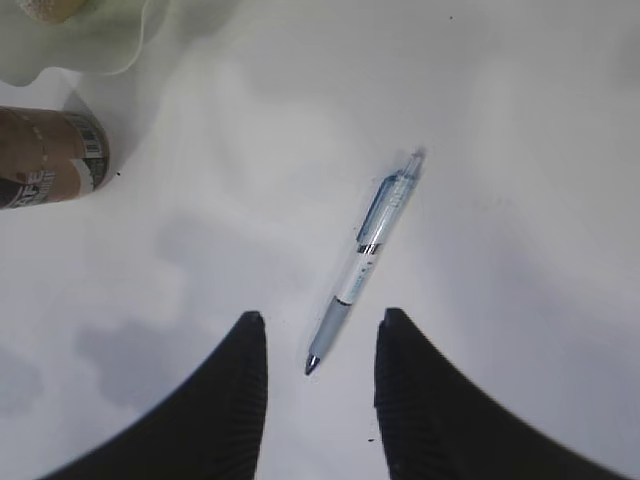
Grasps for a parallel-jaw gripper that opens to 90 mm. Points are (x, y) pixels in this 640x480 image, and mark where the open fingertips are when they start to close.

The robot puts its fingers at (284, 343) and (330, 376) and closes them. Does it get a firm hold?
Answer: No

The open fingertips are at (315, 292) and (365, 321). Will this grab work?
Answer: Yes

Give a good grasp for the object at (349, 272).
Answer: [[331, 262], [382, 290]]

